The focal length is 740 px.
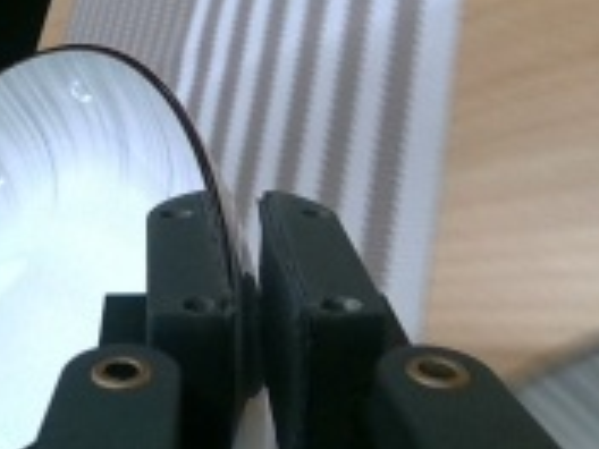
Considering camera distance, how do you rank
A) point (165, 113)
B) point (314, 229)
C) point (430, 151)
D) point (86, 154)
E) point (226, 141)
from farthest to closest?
point (226, 141) > point (430, 151) > point (86, 154) > point (165, 113) > point (314, 229)

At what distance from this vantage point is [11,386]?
17.2 centimetres

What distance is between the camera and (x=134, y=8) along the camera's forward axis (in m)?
0.408

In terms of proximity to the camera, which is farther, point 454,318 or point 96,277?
point 454,318

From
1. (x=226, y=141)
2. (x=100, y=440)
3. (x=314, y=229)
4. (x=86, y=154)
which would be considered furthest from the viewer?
(x=226, y=141)

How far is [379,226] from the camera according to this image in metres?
0.241

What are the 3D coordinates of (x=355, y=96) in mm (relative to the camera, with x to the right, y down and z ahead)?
(18, -45, 266)

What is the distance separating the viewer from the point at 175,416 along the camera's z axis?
0.062 m

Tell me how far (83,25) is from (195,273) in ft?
1.357

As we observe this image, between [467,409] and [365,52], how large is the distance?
0.217 meters

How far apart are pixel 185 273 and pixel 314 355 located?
0.67 inches

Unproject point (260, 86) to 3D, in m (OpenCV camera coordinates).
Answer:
(-0.017, -0.057, 0.306)

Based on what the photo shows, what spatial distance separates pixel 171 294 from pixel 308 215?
0.026 meters

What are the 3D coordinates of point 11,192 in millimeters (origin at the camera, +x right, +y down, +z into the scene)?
(-75, -8, 184)

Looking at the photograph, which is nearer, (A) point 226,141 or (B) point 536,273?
(B) point 536,273

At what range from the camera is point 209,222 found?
3.75 inches

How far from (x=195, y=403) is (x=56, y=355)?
4.20 inches

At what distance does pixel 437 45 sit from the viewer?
0.248 m

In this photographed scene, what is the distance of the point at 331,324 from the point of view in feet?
0.244

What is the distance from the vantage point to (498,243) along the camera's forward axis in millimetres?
212

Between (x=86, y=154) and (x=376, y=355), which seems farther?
(x=86, y=154)

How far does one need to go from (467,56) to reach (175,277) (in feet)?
0.591

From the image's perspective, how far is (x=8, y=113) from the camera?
0.184 meters
